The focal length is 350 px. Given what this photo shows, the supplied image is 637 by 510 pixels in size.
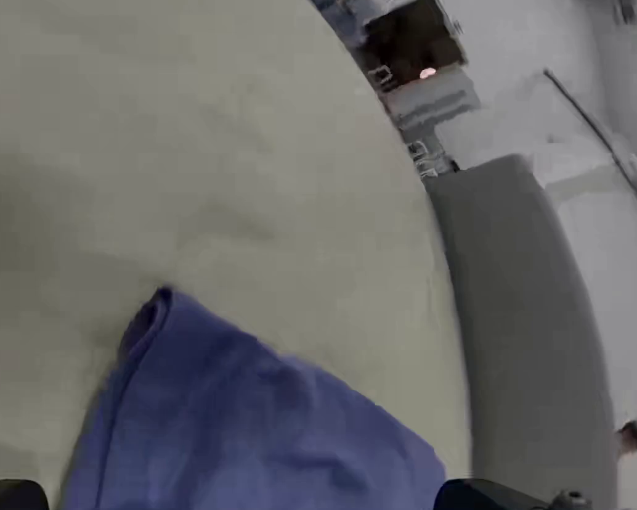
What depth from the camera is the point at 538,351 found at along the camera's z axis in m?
1.00

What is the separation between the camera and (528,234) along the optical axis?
1258 mm

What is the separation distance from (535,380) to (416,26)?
291.95 inches

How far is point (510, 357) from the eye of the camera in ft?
3.41

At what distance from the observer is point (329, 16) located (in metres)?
5.25

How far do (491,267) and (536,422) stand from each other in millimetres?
587

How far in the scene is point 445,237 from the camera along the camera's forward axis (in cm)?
145.8

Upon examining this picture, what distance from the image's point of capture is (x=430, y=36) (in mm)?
6318

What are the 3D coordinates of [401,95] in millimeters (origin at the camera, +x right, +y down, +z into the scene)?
(1844, -3315, 6913)

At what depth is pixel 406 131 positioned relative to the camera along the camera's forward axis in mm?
6686

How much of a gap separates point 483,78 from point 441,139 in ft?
5.66

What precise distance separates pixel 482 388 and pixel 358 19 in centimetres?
612.7

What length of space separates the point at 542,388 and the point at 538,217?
67.3 cm

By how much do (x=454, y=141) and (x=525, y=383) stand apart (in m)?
7.95

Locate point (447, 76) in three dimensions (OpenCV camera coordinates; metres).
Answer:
(2.749, -3.644, 6.462)

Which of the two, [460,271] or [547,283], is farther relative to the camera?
[460,271]

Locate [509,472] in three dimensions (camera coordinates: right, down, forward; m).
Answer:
(0.610, 0.598, 0.828)

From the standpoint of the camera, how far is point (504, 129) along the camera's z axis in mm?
7437

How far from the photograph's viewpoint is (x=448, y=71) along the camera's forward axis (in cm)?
657.0
